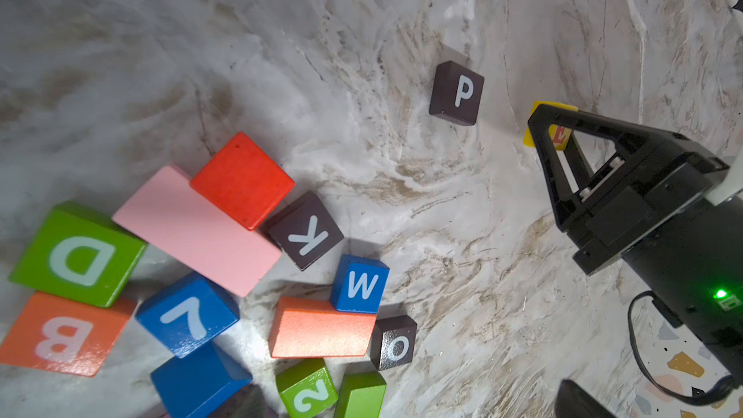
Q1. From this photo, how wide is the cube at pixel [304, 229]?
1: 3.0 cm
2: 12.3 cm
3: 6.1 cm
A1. 1

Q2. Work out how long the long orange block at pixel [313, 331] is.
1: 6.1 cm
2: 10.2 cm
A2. 1

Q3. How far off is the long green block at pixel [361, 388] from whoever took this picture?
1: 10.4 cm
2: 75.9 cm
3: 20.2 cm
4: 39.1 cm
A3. 3

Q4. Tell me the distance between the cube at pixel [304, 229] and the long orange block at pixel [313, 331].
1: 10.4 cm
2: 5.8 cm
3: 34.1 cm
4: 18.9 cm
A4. 2

